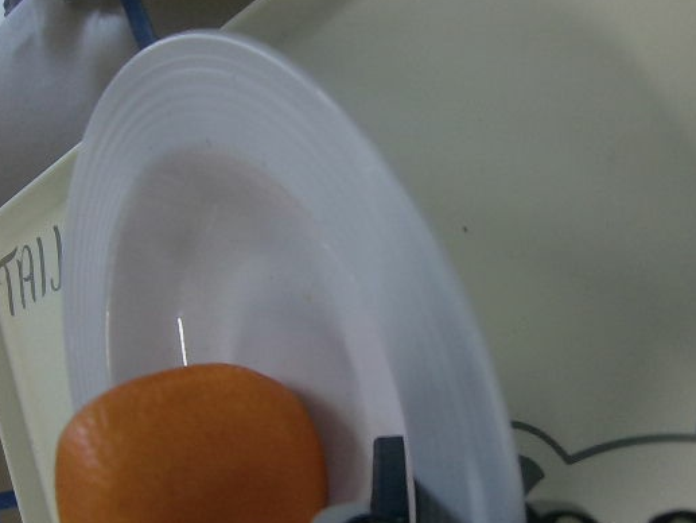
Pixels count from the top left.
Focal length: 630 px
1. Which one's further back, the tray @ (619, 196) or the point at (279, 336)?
the point at (279, 336)
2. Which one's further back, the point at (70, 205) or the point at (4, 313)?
the point at (4, 313)
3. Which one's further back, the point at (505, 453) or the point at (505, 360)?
the point at (505, 360)
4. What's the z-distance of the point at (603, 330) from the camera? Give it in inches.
6.4 inches
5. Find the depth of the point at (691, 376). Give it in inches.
6.0 inches
